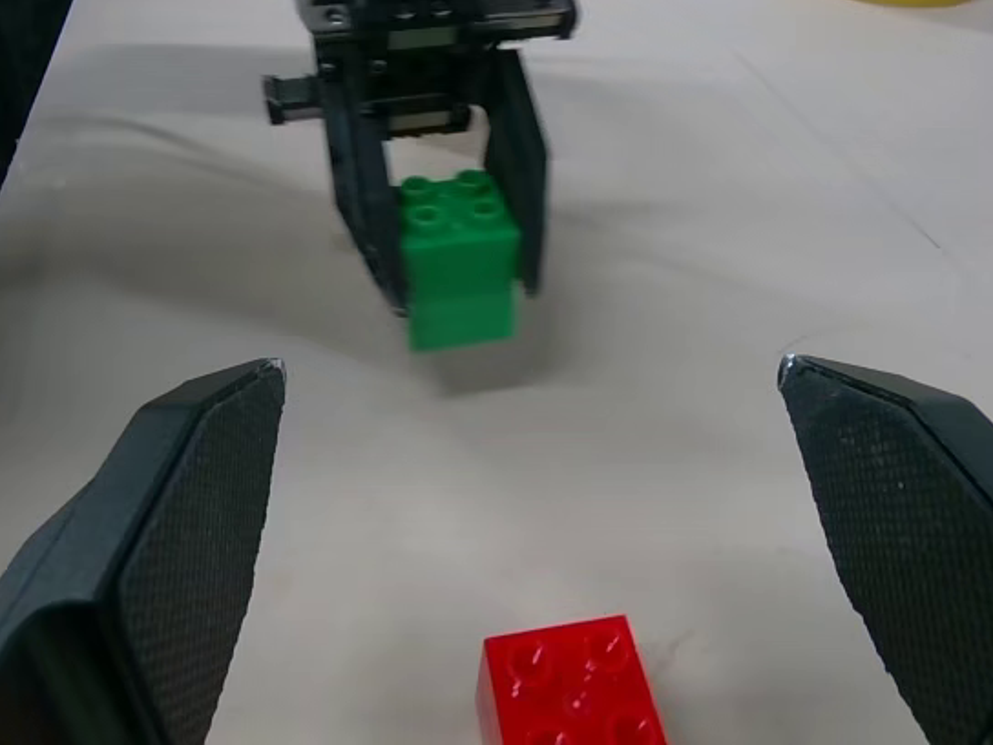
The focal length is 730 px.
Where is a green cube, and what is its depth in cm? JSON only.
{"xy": [460, 234], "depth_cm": 19.4}
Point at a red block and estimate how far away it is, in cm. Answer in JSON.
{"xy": [561, 685], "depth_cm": 13.1}
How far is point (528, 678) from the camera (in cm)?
13.1
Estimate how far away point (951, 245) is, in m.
0.30
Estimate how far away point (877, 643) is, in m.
0.08
